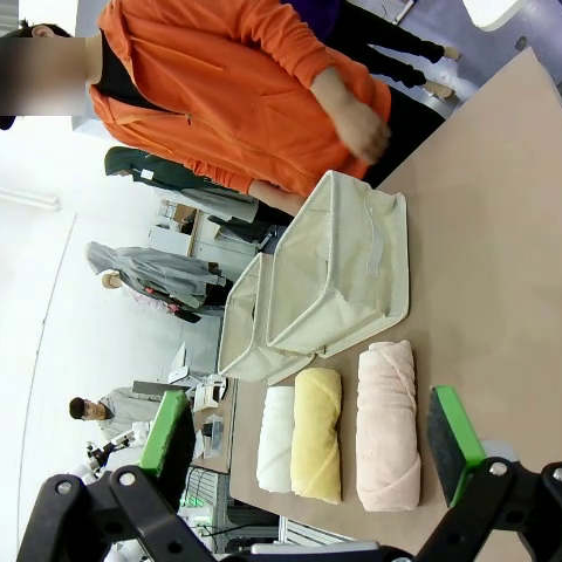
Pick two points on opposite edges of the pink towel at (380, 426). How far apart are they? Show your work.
True size: about 7.5 cm
Endpoints: (356, 426), (416, 426)
Size in the image = 416 - 356 = 60 px
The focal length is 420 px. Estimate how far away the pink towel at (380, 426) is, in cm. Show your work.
Depth = focal length * true size / size in the image = 420 * 7.5 / 60 = 52.5 cm
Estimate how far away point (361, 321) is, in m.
0.611
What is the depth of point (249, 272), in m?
0.982
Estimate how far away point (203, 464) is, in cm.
244.2
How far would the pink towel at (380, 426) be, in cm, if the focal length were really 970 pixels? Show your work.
Depth = focal length * true size / size in the image = 970 * 7.5 / 60 = 121.2 cm
